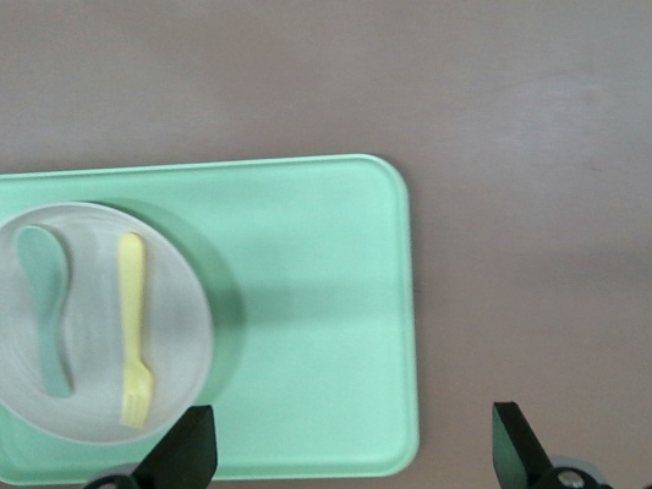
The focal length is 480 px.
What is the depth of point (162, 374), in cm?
39.0
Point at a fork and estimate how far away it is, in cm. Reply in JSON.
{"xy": [131, 250], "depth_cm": 36.5}
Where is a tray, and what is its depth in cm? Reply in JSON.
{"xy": [294, 243], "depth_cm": 36.9}
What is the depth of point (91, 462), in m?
0.412
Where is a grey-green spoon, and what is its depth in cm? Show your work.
Pixel: (42, 254)
Endpoints: (36, 226), (69, 396)
Size in pixels = sqrt((69 - 36)**2 + (396 - 226)**2) = 173 px
Physical size ~ 14.7 cm
Depth = focal length * physical size / size in pixels = 480 * 14.7 / 173 = 40.8 cm
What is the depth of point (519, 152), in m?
0.352
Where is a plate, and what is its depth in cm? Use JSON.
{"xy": [177, 317], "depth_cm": 38.0}
